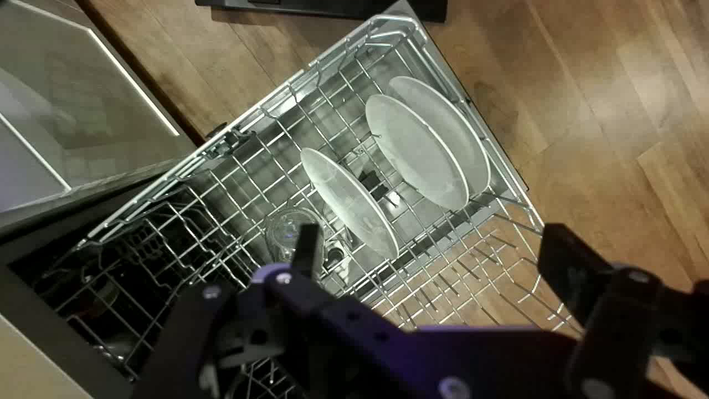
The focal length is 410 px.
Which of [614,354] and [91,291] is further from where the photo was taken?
[91,291]

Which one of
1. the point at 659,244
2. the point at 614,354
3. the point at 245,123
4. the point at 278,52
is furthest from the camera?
the point at 659,244

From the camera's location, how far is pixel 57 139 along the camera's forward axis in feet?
1.78

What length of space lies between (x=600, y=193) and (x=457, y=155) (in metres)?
1.09

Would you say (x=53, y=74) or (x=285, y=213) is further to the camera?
(x=53, y=74)

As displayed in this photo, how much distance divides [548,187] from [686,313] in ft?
4.43

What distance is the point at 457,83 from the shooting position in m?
0.51

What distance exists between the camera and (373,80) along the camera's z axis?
622mm

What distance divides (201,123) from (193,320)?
1.21 m

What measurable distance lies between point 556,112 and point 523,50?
224 mm

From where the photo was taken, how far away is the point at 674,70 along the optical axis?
51.25 inches

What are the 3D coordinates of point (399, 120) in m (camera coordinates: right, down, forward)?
(0.056, -0.106, 0.538)

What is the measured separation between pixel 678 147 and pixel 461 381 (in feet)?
5.51

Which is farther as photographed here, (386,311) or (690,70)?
(690,70)

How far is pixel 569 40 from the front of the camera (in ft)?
4.10

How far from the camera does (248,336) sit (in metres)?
0.11

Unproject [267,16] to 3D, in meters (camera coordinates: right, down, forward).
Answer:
(-0.256, -0.527, 1.164)

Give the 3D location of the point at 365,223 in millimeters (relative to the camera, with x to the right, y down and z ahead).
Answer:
(13, 31, 564)

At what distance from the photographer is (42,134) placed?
522 mm

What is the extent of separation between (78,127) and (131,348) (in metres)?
0.34

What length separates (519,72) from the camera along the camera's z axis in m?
1.26

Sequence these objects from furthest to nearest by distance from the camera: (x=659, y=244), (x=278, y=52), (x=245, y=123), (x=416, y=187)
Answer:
1. (x=659, y=244)
2. (x=278, y=52)
3. (x=416, y=187)
4. (x=245, y=123)

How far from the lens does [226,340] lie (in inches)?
4.12
